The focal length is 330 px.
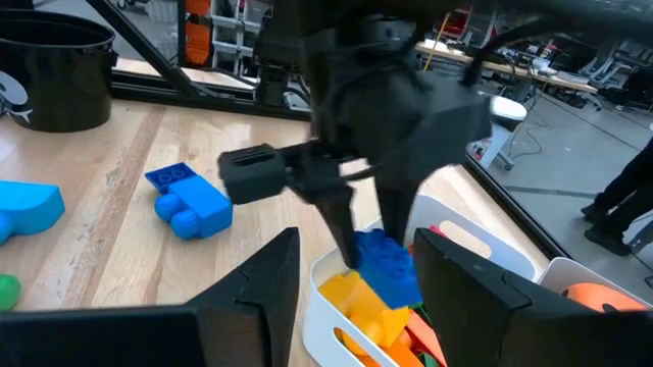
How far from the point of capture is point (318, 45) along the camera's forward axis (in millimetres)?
177

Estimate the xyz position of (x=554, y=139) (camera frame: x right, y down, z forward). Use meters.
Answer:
(2.520, -0.517, 3.668)

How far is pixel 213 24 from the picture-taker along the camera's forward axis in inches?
80.83

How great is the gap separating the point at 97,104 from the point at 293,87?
32.5 cm

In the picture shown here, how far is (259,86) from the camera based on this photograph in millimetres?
588

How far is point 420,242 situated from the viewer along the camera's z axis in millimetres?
99

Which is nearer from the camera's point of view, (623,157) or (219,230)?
(219,230)

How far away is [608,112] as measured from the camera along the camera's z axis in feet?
17.148

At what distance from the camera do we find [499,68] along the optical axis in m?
2.238

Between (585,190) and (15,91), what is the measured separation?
3467mm

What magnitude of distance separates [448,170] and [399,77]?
0.480 metres

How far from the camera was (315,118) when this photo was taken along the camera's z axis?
0.643 ft

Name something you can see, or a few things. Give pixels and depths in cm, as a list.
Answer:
- brick (383, 267): 21.8 cm

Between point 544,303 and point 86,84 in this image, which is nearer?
point 544,303

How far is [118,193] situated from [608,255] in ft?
8.747

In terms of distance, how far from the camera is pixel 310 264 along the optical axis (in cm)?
35.2

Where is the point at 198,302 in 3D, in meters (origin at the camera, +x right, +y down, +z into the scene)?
(-0.024, 0.022, 0.062)

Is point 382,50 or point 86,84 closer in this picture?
point 382,50
